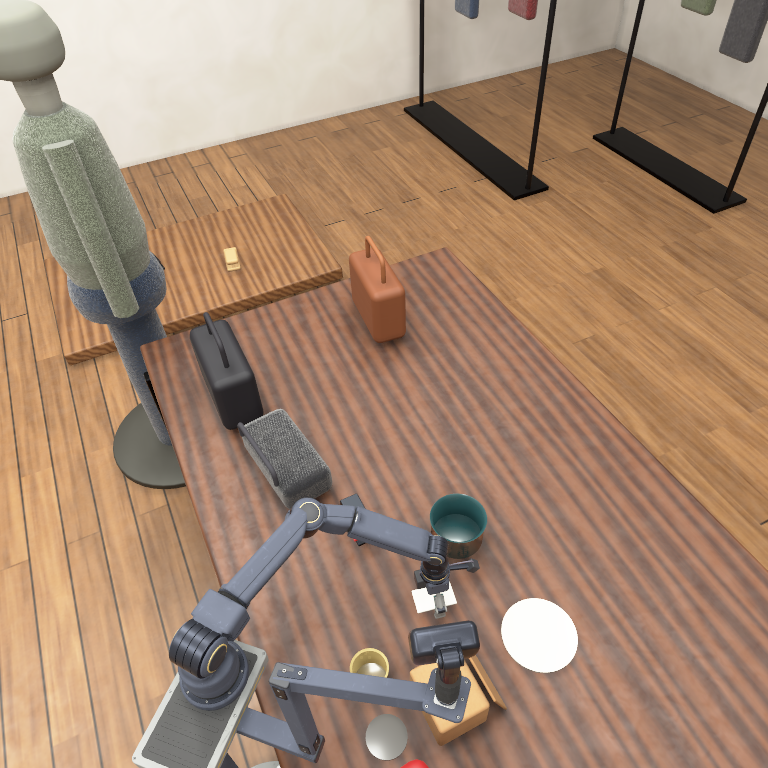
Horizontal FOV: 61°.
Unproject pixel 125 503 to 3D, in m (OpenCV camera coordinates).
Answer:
(-1.100, 0.508, 2.757)

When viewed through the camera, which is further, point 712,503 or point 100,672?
point 712,503

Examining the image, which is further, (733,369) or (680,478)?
(733,369)

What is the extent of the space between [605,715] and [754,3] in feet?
12.405

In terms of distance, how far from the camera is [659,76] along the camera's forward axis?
5608 millimetres

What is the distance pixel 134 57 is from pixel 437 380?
144.04 inches

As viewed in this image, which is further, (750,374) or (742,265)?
(742,265)

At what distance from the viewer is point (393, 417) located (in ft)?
6.594

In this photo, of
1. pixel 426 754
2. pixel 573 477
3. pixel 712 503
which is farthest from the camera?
pixel 712 503

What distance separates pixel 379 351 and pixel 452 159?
9.773ft

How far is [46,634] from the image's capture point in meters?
2.374

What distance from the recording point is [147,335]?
97.20 inches

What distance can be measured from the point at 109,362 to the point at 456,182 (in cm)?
257.9

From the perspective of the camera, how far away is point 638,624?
1.537 m

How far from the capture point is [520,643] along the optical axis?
1510mm

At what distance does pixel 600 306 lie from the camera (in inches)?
139.12

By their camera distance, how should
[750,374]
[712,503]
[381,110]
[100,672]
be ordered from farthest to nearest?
[381,110] → [750,374] → [712,503] → [100,672]

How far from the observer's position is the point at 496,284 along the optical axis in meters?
3.698

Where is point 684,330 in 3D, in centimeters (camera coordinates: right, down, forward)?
(156.6, -27.9, 337.8)

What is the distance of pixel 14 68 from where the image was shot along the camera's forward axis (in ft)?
5.643

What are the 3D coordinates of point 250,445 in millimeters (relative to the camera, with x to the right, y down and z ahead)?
(-379, 175, 1842)

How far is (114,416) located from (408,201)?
7.742 ft

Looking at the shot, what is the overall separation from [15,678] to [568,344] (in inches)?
109.10
